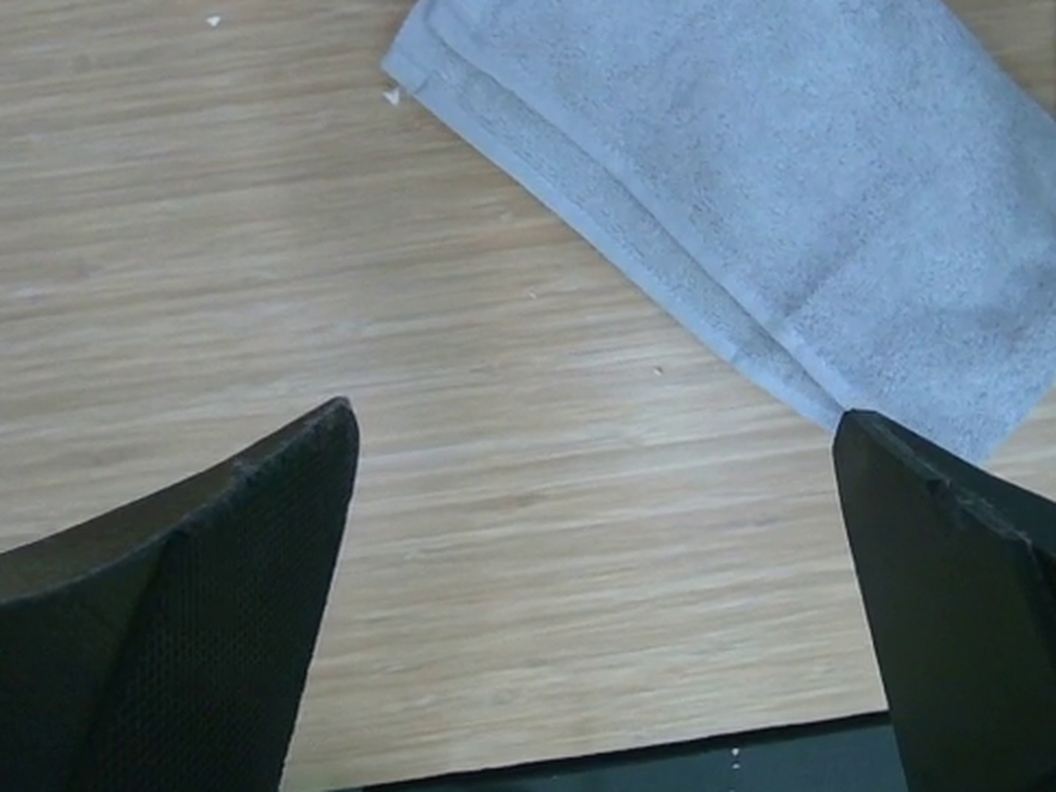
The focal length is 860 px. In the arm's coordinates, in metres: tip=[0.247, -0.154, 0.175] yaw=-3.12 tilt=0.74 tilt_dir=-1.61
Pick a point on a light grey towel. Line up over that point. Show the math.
Light grey towel: at (671, 33)
Going straight down, the gripper lands at: (584, 307)
Error right in the image ≈ 0.028 m
Error up in the image ≈ 0.091 m
Image right, in the arm's axes = (cos(yaw), sin(yaw)) = (cos(-3.12), sin(-3.12)) = (-1.000, -0.022)
Image up, in the arm's axes = (-sin(yaw), cos(yaw)) = (0.022, -1.000)
Move = error right × image right + error up × image up = 0.028 × (-1.000, -0.022) + 0.091 × (0.022, -1.000) = (-0.026, -0.092) m
Target = tip + move = (0.247, -0.154) + (-0.026, -0.092) = (0.221, -0.246) m
Distance to move = √((-0.026)² + (-0.092)²) = 0.096 m
Lined up to begin with (within 0.02 m)? 0.096 ≥ 0.02, so no
